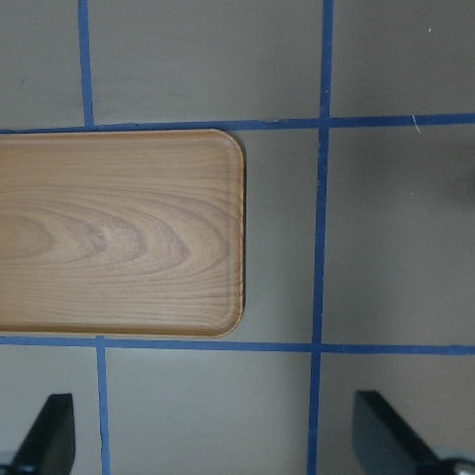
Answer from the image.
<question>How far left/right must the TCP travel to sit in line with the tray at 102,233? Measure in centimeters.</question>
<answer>9.4cm to the left.</answer>
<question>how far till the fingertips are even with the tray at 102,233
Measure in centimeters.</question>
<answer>34.4cm.</answer>
